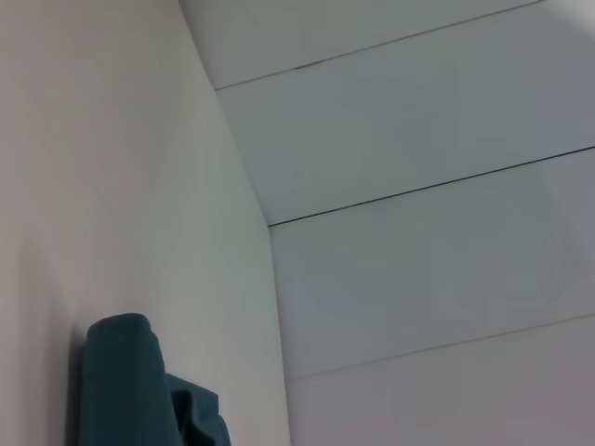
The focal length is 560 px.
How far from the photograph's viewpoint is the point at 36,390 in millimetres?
286

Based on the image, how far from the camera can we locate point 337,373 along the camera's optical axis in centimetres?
103.7

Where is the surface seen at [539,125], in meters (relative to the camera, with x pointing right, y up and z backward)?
(0.493, 0.201, -1.135)

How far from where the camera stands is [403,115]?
108.1cm

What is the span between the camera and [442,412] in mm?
948

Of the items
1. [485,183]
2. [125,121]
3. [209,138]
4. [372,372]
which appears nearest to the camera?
[125,121]

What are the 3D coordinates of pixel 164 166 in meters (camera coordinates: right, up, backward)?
(-0.134, 0.063, -0.595)

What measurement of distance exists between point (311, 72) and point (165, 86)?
0.372m

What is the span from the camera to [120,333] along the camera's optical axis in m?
0.317

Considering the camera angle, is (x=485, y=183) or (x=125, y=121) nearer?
(x=125, y=121)

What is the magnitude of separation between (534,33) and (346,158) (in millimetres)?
397

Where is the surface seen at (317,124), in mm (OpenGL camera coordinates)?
(49, 195, -1073)

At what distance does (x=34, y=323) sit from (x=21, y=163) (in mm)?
93

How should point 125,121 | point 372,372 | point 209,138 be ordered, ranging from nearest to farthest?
point 125,121 → point 209,138 → point 372,372

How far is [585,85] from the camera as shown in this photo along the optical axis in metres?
1.077

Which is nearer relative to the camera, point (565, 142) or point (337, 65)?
point (337, 65)

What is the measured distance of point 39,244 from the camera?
12.65 inches

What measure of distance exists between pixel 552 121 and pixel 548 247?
0.256 metres

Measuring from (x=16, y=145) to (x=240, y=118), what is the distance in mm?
738

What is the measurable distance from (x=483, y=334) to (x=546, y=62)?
500 millimetres

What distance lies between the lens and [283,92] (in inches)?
39.77

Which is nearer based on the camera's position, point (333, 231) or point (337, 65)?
point (337, 65)

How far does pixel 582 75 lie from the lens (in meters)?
1.060
